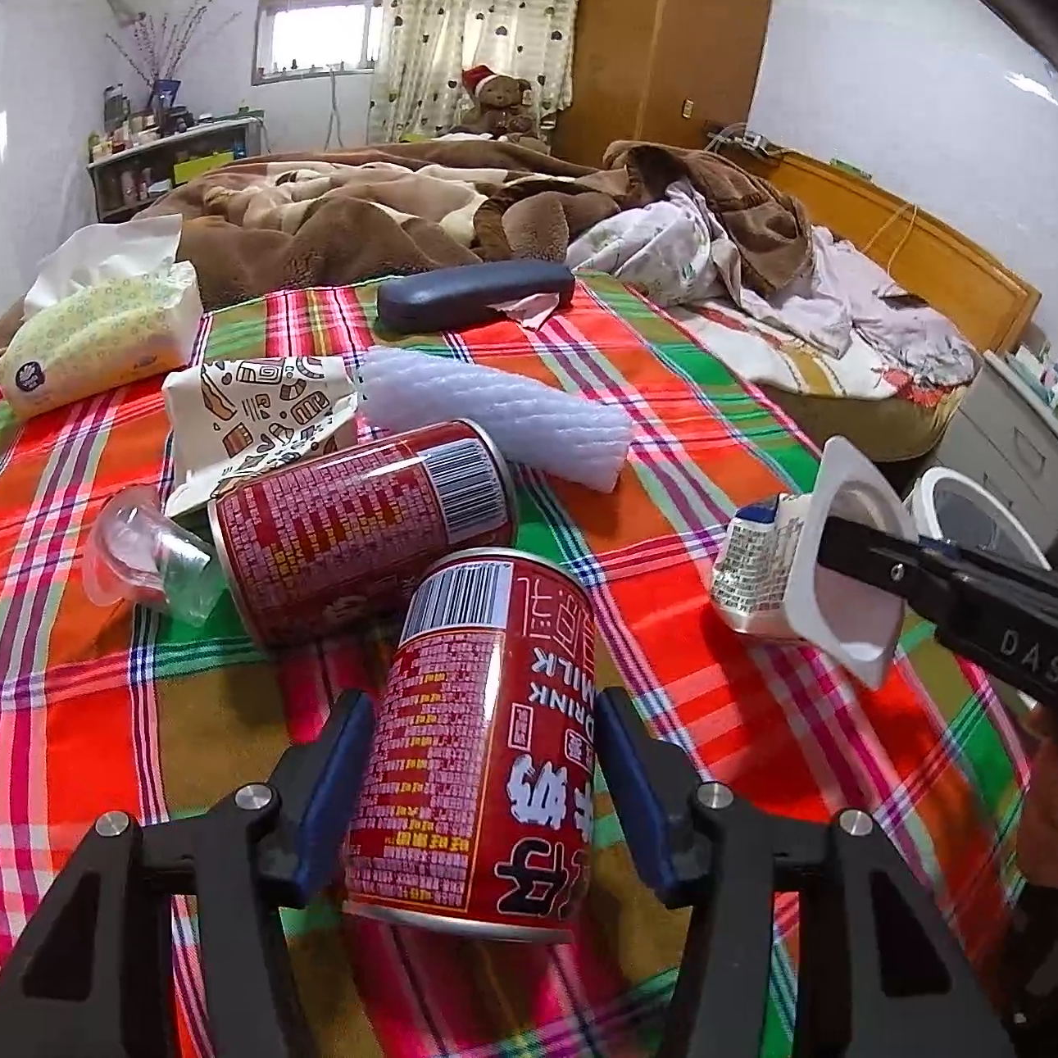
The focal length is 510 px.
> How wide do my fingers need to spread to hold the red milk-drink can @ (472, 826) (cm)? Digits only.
4.6
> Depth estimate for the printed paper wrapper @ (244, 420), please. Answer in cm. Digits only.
18.3
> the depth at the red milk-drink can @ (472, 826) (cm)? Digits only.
8.0
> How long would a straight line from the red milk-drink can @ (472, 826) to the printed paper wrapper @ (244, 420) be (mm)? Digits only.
176
